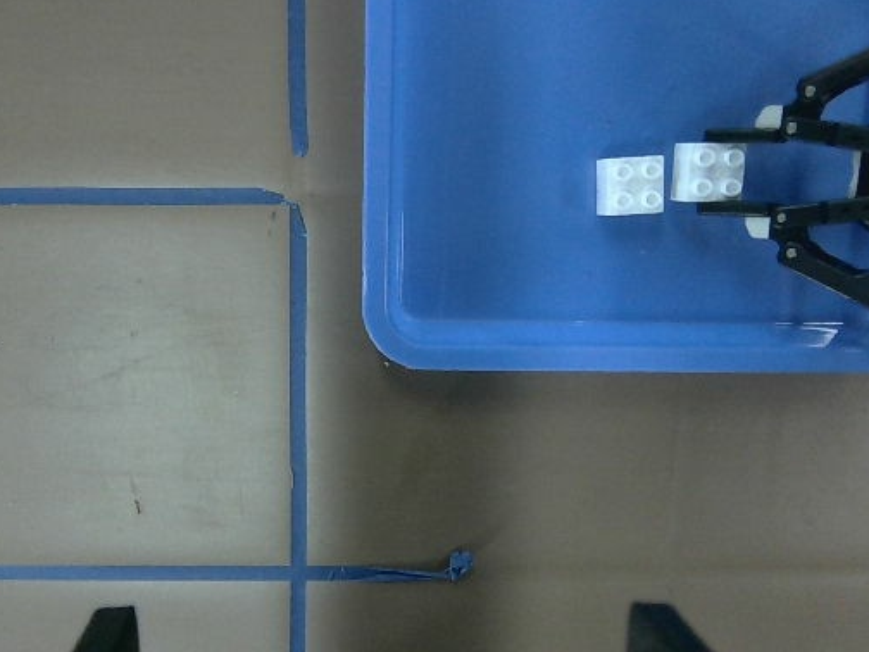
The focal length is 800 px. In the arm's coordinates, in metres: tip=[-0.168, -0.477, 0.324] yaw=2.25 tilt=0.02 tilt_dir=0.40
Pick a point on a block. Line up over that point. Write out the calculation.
Block: at (633, 180)
Where the gripper would land: (351, 350)
Offset right in the picture ≈ 0.160 m
Offset up in the picture ≈ 0.097 m
Picture right, in the arm's axes = (cos(yaw), sin(yaw)) = (cos(2.25), sin(2.25)) = (-0.628, 0.778)
Picture up, in the arm's axes = (-sin(yaw), cos(yaw)) = (-0.778, -0.628)
Move = offset right × picture right + offset up × picture up = 0.160 × (-0.628, 0.778) + 0.097 × (-0.778, -0.628) = (-0.176, 0.064) m
Target = tip + move = (-0.168, -0.477) + (-0.176, 0.064) = (-0.344, -0.413) m
Distance to move = √((-0.176)² + 0.064²) = 0.187 m
Lined up to begin with (within 0.02 m)? 0.187 ≥ 0.02, so no
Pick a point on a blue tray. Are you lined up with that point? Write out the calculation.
Blue tray: at (545, 42)
Where the gripper would land: (351, 350)
Offset right in the picture ≈ 0.113 m
Offset up in the picture ≈ 0.177 m
Picture right, in the arm's axes = (cos(yaw), sin(yaw)) = (cos(2.25), sin(2.25)) = (-0.628, 0.778)
Picture up, in the arm's axes = (-sin(yaw), cos(yaw)) = (-0.778, -0.628)
Move = offset right × picture right + offset up × picture up = 0.113 × (-0.628, 0.778) + 0.177 × (-0.778, -0.628) = (-0.209, -0.023) m
Target = tip + move = (-0.168, -0.477) + (-0.209, -0.023) = (-0.377, -0.500) m
Distance to move = √((-0.209)² + (-0.023)²) = 0.210 m
Lined up (within 0.02 m)? 0.210 ≥ 0.02, so no
